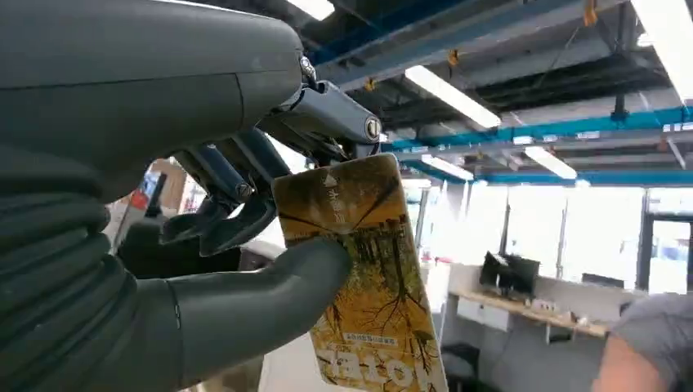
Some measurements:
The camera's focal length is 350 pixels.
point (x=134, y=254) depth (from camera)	59.9 centimeters
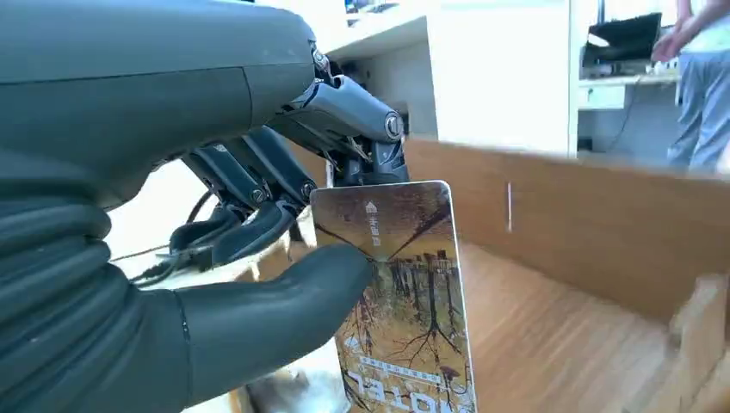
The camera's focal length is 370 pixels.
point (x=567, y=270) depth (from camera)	16.7 centimeters
